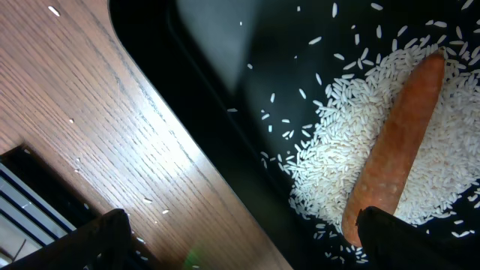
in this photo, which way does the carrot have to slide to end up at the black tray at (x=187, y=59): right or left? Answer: Left.
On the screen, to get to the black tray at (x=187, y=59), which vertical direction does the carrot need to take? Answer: Up.
